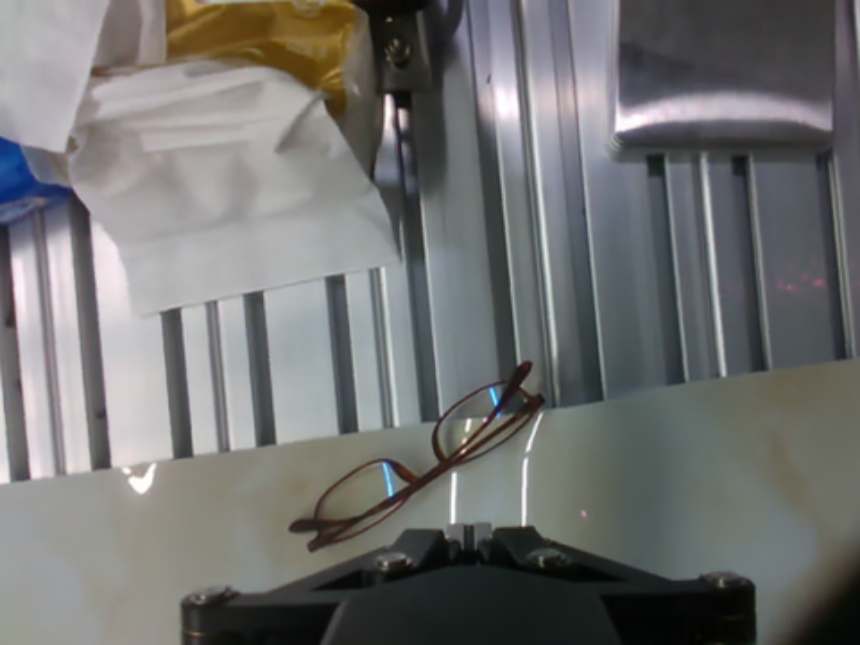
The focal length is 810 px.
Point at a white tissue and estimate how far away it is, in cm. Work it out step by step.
Pixel: (224, 189)
Edges: (84, 203), (349, 148)
Size in the image = √((349 − 84)² + (203 − 148)²) = 271 px
Real size ≈ 12.4 cm
Distance from the camera = focal length × real size ÷ size in the image = 810 × 12.4 ÷ 271 = 37.1 cm
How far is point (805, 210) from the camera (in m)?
0.388
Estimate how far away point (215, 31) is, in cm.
35.4
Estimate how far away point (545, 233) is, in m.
0.389
